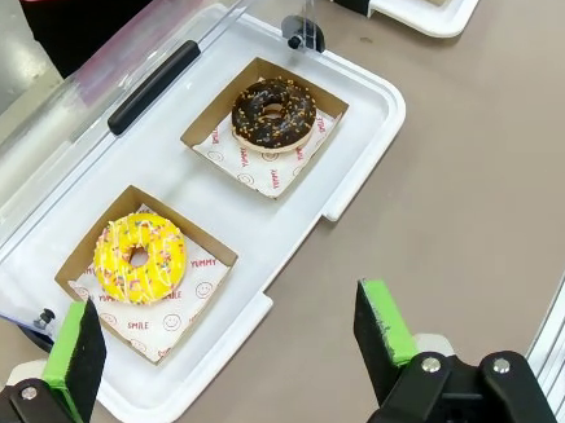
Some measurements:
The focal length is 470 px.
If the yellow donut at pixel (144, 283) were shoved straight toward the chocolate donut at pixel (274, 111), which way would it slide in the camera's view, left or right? right
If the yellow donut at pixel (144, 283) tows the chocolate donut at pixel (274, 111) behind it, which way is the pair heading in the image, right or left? left
